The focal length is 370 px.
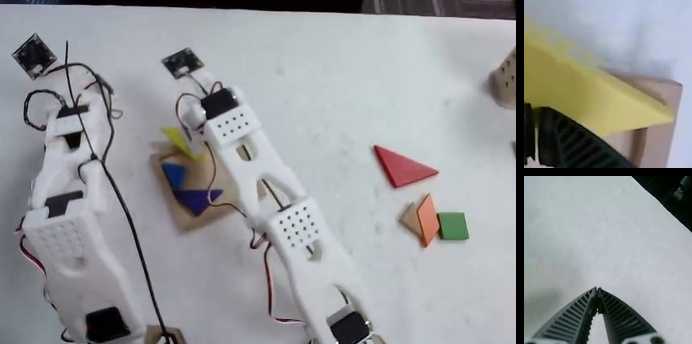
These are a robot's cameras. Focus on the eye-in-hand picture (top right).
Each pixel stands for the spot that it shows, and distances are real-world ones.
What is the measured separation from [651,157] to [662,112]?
0.075 feet

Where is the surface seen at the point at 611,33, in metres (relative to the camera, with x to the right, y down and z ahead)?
(0.002, -0.020, 0.153)

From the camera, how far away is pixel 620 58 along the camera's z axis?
0.156 m

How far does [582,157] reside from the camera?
10.4 cm

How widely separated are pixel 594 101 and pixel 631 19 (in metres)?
0.037

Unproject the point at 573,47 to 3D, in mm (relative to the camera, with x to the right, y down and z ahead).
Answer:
(-14, -15, 149)

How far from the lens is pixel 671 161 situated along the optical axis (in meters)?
0.170

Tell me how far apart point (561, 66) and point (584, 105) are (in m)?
0.018

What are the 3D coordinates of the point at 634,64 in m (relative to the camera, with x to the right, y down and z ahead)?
(0.011, -0.008, 0.157)

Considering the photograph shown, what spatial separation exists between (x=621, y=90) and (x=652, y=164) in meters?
0.038

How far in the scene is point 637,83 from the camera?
0.506 feet

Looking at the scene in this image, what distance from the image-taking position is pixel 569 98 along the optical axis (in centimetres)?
14.4

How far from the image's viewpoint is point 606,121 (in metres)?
0.149

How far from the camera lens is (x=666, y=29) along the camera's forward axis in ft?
0.511

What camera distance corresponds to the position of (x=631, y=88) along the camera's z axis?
5.87 inches

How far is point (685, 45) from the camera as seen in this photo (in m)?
0.158
